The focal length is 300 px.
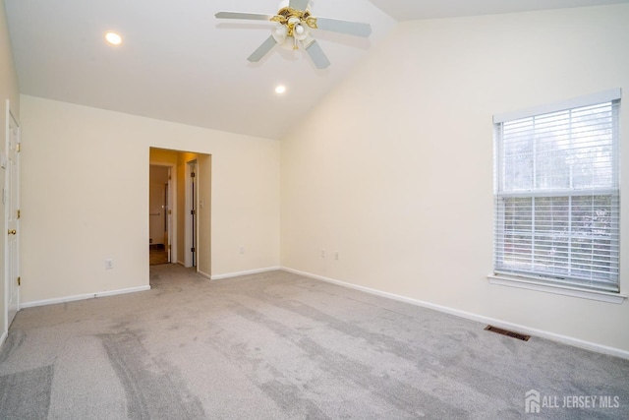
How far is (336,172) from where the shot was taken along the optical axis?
457 centimetres

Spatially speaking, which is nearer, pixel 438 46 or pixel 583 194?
pixel 583 194

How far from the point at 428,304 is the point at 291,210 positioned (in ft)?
9.49

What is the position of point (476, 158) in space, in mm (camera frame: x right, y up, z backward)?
(1676, 530, -3062)

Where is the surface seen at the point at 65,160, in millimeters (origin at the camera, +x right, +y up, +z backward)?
(-3121, 616, -3701)

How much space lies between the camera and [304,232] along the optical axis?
519cm

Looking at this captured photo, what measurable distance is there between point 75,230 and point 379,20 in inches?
181

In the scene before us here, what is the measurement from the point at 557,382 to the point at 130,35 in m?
4.69

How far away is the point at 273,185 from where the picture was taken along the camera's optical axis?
5.68 metres

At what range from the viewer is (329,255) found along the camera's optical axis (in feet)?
15.5

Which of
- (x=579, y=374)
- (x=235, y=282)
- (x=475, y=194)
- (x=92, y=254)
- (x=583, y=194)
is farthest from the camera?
(x=235, y=282)

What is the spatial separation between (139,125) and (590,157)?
5171mm

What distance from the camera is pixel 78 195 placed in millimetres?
3777

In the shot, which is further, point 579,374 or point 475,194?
point 475,194

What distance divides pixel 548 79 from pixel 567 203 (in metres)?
1.11

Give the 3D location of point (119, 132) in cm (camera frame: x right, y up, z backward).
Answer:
(-269, 107, -407)

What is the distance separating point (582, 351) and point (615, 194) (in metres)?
1.29

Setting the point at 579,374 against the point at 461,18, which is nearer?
the point at 579,374

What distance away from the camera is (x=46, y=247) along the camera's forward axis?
3.58 metres

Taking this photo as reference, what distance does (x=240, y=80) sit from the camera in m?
3.93

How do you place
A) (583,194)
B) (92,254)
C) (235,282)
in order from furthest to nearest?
(235,282), (92,254), (583,194)

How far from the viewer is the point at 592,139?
244 cm

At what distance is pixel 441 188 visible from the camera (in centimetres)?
332
